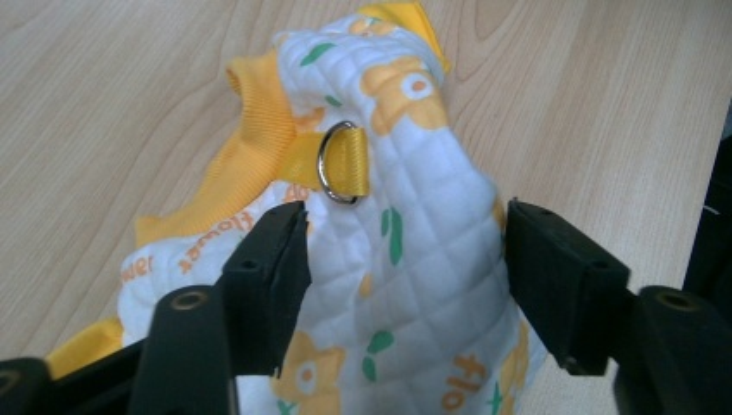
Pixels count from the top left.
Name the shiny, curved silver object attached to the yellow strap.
A metal D-ring.
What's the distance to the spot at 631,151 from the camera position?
7 inches
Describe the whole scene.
A white quilted garment with orange flowers, green leaves and yellow-orange trim lies on a light wood-grain surface. A metal ring is attached to it by a yellow strap. Two black gripper fingers reach in from the bottom of the view, one on either side of the fabric.
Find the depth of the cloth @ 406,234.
4 inches
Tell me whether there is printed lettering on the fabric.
Yes, there is.
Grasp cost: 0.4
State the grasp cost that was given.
0.4
